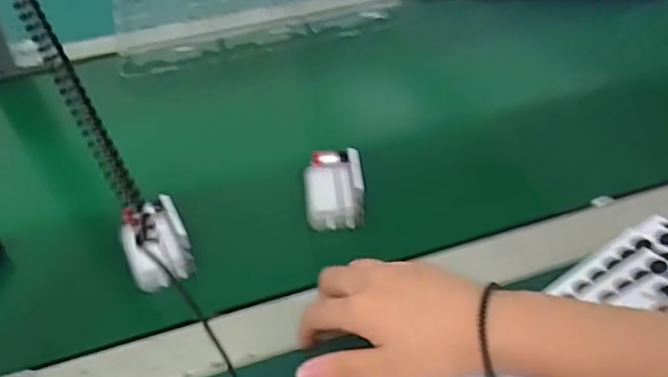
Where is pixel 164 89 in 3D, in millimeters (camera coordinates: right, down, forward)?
(-189, -110, 656)

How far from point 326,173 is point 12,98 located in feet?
1.462

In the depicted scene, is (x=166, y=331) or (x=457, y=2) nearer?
(x=166, y=331)

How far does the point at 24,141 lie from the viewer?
72.1 centimetres

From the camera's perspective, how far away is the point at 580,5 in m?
0.747

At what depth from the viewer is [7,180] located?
71.1 centimetres

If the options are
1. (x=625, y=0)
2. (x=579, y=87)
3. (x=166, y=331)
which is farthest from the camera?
(x=625, y=0)

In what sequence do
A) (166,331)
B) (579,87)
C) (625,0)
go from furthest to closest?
(625,0)
(579,87)
(166,331)

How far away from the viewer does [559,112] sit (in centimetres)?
66.9

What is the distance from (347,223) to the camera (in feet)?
1.521

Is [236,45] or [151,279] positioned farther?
[236,45]

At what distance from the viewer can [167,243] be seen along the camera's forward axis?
17.30 inches

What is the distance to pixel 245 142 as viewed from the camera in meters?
0.665

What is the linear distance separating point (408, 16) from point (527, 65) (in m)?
0.156

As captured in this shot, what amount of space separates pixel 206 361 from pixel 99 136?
0.221 metres

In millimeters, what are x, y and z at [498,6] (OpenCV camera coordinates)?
(208, -231, 749)

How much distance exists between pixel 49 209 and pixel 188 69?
0.270 metres

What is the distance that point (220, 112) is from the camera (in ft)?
2.183

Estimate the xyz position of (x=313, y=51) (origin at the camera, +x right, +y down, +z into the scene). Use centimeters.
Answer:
(-2.4, -16.4, 70.3)

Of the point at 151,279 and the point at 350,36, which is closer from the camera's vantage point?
the point at 151,279

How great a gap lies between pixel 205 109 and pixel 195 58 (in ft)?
0.199

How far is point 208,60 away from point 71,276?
0.342 meters

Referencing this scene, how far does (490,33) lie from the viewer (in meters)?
0.737
